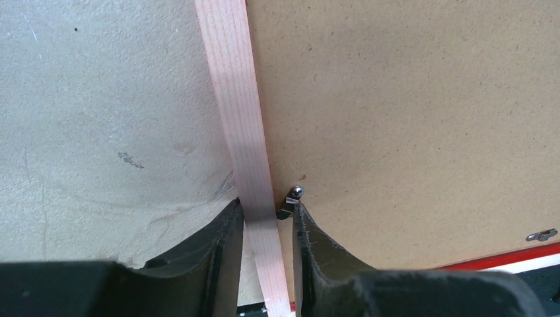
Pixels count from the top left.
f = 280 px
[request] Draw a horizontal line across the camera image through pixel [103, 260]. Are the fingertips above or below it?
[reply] In the camera image, the fingertips are above pixel [103, 260].
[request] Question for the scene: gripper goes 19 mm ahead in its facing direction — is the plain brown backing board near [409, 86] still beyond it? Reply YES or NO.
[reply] YES
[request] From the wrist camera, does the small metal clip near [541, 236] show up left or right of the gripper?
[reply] Hmm, right.
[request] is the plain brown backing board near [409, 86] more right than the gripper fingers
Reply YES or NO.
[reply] YES
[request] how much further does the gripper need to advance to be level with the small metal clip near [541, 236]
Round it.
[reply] About 0.03 m, forward only.
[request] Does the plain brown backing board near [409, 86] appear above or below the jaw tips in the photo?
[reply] The plain brown backing board near [409, 86] appears above the jaw tips in the photo.
